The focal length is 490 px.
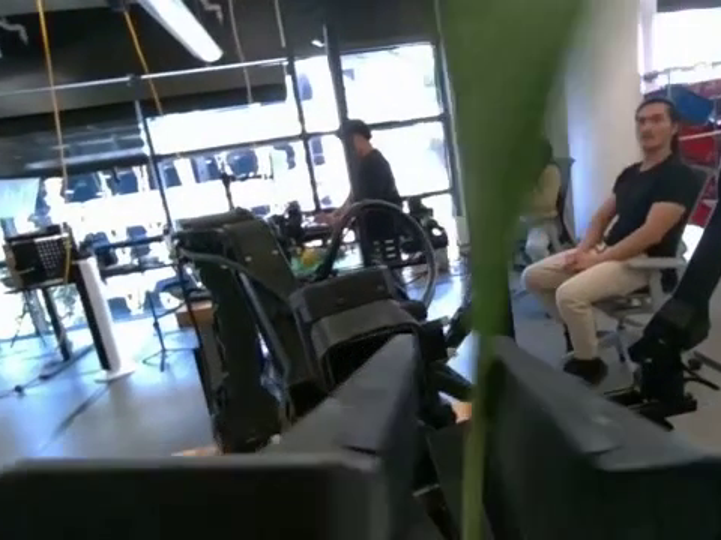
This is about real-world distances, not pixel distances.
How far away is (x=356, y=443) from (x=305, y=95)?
4408mm

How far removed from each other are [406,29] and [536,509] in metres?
4.462

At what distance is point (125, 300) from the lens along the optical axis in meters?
4.133

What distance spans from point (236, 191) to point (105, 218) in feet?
3.585

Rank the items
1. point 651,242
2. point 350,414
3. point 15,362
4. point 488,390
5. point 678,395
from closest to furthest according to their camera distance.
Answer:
1. point 350,414
2. point 488,390
3. point 678,395
4. point 651,242
5. point 15,362

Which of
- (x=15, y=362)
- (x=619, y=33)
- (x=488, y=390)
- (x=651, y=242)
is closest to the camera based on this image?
(x=488, y=390)

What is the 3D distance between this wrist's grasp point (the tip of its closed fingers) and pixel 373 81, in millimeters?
4266

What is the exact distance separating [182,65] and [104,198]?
128.7cm

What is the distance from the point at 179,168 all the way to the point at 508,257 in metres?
4.514

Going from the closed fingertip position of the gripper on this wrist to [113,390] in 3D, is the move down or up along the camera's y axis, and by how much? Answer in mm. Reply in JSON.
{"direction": "down", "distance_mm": 845}

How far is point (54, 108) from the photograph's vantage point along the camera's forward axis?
13.707 ft

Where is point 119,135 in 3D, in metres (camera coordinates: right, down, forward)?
(-1.997, -1.120, 4.239)

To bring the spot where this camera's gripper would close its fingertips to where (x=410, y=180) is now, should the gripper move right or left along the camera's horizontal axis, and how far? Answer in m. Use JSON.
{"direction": "right", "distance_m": 0.418}

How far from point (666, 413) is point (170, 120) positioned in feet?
14.320

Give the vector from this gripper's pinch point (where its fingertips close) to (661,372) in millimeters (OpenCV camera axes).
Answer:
(407, 126, 540)

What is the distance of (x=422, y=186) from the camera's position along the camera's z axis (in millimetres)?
4150

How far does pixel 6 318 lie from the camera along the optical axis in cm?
415.9

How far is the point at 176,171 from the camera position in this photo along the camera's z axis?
167.28 inches

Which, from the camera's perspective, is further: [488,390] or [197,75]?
[197,75]

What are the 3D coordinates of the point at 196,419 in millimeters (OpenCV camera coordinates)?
(-969, 890, 2969)

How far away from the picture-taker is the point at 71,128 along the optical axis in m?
4.214

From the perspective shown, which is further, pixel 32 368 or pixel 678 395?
pixel 32 368

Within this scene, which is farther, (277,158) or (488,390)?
(277,158)

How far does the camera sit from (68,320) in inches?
159.96

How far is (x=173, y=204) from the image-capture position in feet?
14.002

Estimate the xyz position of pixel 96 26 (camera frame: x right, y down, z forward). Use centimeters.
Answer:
(-211.4, -197.0, 411.6)

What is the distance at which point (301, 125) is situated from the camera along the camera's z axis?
423.1 cm
